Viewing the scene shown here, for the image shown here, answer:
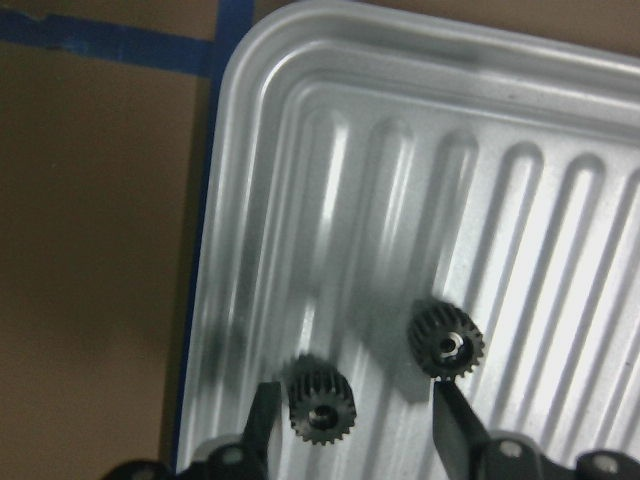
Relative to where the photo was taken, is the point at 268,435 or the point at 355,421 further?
the point at 355,421

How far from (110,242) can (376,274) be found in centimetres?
8.5

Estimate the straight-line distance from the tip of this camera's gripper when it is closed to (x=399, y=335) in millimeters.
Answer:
30

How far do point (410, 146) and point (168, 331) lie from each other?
9.8cm

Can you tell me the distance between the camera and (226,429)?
161 mm

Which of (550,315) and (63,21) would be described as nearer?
(63,21)

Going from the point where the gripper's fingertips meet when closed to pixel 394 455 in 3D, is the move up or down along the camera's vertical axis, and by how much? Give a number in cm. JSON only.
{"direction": "down", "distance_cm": 2.0}

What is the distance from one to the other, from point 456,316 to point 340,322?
0.121 feet

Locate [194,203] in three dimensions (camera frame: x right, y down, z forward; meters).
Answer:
(-0.039, -0.011, 0.144)

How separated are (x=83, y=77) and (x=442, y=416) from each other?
0.146 m

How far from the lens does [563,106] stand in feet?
0.455

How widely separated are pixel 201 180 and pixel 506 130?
0.094 meters

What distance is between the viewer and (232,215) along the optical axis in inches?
5.50

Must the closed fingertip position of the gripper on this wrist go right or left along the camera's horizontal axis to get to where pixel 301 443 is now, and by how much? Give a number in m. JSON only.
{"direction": "left", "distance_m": 0.019}

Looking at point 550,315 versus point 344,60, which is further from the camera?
point 550,315

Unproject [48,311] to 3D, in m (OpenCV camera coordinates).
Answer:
(-0.089, 0.023, 0.151)

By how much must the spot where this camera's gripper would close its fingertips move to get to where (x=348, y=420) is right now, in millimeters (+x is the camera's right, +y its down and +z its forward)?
(-3, -1, -13)

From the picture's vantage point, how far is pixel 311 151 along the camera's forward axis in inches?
5.50

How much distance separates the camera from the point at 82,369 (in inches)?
6.14

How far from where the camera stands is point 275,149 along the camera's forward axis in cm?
13.8

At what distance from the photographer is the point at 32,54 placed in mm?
132

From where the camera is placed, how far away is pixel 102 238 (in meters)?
0.146

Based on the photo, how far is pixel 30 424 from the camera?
160mm

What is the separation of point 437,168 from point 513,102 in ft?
0.095

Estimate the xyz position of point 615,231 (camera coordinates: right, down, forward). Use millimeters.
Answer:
(94, -3, 149)
